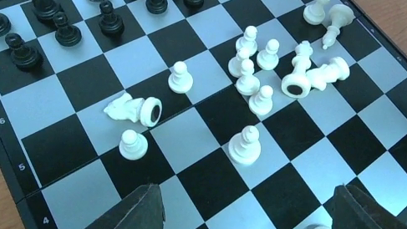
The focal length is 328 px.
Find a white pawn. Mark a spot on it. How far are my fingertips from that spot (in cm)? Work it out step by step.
Where the fingertips would meet: pixel (248, 206), depth: about 9.5 cm
White pawn: pixel (245, 146), depth: about 18.5 cm
Ahead = object depth - fingertip depth = 18.5 - 9.5 = 9.0 cm
Right of the fingertips: about -0.1 cm
Down from the fingertips: about -0.1 cm
Total distance = sqrt(ahead^2 + right^2 + down^2) = sqrt(9.0^2 + (-0.1)^2 + (-0.1)^2) = 9.0 cm
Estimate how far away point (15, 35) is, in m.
0.189
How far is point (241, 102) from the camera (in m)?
0.218
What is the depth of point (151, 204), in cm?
8.5
